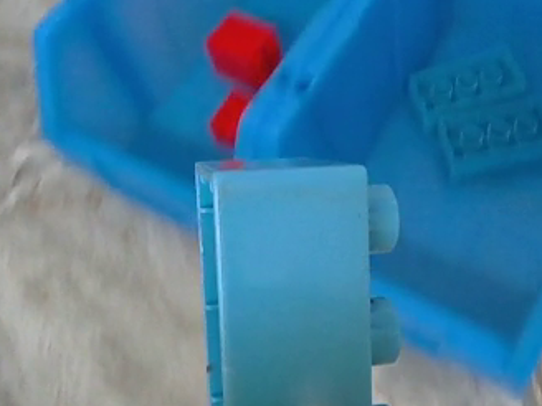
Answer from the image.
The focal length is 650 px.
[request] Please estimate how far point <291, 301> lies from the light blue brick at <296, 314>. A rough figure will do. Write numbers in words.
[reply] two millimetres
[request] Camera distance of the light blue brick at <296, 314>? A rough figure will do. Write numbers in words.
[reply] eighty millimetres
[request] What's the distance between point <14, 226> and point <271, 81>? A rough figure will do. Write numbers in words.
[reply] two hundred twenty-seven millimetres
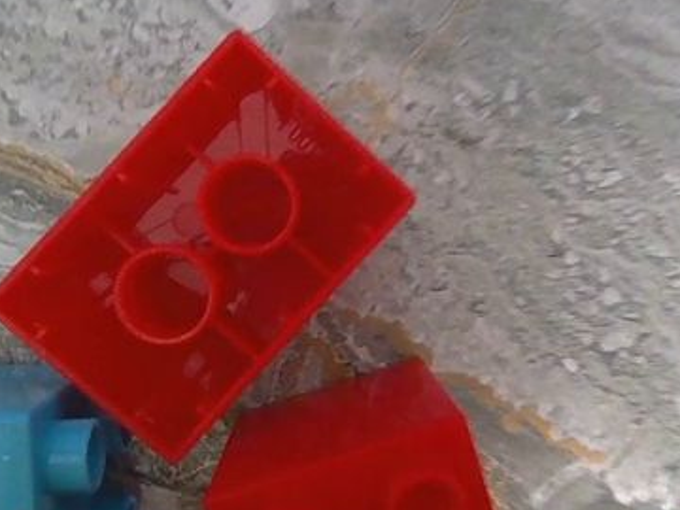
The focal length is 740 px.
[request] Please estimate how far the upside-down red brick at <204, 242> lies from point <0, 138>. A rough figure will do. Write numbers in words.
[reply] forty-four millimetres
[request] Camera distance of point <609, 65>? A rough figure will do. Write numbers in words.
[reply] one hundred twenty-one millimetres
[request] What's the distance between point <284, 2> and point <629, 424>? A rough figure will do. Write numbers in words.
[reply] ninety millimetres
